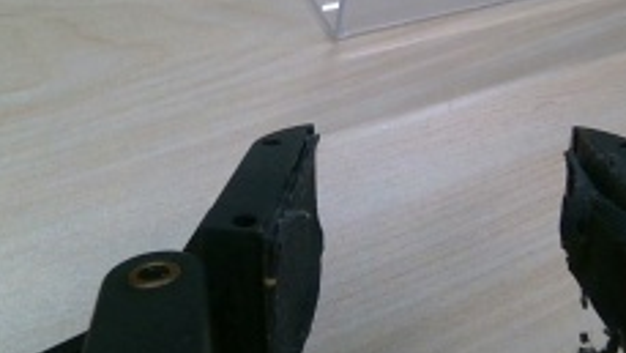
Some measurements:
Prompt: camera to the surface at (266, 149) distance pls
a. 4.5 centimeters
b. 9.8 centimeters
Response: b

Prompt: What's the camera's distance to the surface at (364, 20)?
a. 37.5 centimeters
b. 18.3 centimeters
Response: b

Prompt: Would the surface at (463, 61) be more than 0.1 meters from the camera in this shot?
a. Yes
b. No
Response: a

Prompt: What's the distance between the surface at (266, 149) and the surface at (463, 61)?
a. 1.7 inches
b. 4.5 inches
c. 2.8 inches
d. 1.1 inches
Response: b

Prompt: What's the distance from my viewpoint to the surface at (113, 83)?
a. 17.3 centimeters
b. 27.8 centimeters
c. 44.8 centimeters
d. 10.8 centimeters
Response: a

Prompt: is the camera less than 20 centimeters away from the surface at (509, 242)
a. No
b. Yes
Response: b

